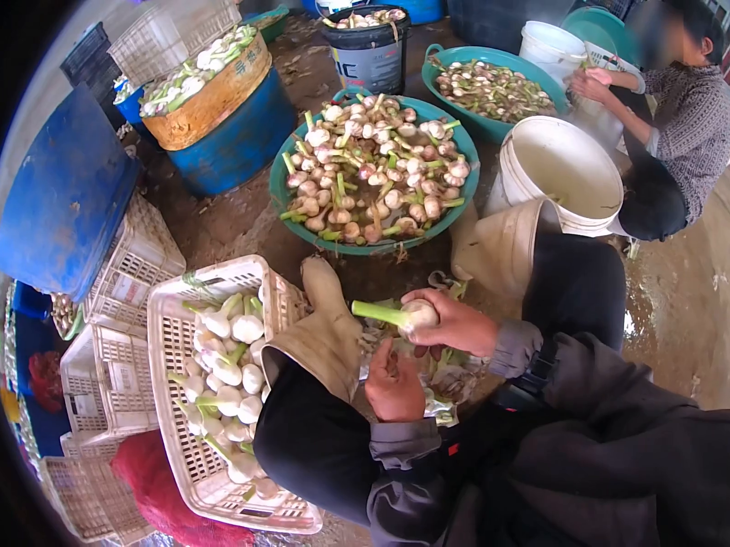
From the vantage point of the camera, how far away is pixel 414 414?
290 millimetres

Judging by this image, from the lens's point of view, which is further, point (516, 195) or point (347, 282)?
point (347, 282)

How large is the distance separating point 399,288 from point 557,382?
47.6 cm

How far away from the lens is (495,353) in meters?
0.30

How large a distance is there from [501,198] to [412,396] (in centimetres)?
46.5

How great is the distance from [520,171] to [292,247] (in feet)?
1.98

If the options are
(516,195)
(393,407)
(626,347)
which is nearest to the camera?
(393,407)

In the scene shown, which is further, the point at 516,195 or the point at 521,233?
the point at 516,195

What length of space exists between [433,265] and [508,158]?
0.33 meters

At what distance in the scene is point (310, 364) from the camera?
1.230ft

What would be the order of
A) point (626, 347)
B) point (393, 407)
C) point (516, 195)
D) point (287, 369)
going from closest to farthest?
point (393, 407), point (287, 369), point (516, 195), point (626, 347)

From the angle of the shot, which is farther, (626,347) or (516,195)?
(626,347)

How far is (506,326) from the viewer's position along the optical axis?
11.97 inches

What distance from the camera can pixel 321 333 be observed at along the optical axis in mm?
485

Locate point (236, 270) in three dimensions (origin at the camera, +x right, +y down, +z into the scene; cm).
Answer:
(-23.9, -0.5, 47.8)

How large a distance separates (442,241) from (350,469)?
57.9cm

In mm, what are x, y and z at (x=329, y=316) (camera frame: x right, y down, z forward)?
(-77, 90, 589)

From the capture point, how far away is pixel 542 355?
10.76 inches

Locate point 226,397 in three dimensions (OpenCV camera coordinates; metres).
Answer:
(-0.281, 0.235, 0.461)

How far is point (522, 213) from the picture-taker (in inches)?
16.63

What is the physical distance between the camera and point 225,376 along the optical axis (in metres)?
0.46

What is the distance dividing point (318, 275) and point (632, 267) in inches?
38.70

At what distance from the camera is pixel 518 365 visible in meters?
0.28
